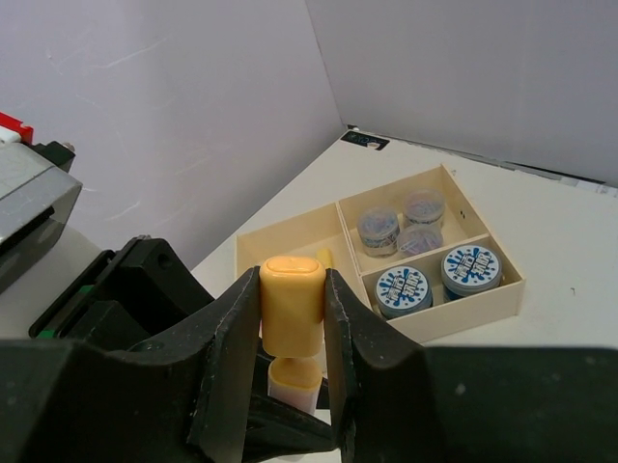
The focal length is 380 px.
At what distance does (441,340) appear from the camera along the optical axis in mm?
454

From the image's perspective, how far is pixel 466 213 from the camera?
504mm

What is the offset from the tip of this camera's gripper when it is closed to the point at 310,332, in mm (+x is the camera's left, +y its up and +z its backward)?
(-7, -19, 9)

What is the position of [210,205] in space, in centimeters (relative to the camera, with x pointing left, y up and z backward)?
(18.6, 5.8, -70.7)

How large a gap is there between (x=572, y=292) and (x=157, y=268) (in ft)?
1.547

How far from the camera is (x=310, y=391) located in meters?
0.162

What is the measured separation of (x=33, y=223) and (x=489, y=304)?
422 mm

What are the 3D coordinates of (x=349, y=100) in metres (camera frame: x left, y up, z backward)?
(-0.083, 0.287, -0.794)

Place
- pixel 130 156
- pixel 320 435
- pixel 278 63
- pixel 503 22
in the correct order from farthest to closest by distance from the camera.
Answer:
1. pixel 278 63
2. pixel 130 156
3. pixel 503 22
4. pixel 320 435

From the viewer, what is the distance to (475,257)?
43.0 centimetres

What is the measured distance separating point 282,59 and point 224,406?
28.12 inches

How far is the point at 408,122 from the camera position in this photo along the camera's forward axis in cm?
72.5

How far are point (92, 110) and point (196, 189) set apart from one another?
0.205 metres

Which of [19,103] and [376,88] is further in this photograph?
[376,88]

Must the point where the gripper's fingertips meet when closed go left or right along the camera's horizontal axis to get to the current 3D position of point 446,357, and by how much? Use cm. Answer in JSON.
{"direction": "right", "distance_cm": 1.9}

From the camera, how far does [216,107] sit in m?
0.643

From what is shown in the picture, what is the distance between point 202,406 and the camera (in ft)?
0.207

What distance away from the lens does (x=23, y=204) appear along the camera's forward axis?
10.8 centimetres

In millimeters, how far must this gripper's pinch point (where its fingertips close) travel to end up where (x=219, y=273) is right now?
522

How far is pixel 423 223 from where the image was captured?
1.729ft

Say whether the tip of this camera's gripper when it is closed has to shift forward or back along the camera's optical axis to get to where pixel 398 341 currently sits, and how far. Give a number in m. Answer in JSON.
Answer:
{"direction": "back", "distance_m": 0.070}

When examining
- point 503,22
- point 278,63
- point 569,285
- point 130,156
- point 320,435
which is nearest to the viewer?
point 320,435

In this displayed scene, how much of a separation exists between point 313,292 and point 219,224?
63.3 centimetres

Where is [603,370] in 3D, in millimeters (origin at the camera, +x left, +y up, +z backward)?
(-26, -12, -33)

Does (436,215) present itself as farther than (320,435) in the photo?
Yes

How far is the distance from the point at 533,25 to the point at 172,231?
621mm

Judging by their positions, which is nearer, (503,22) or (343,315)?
(343,315)
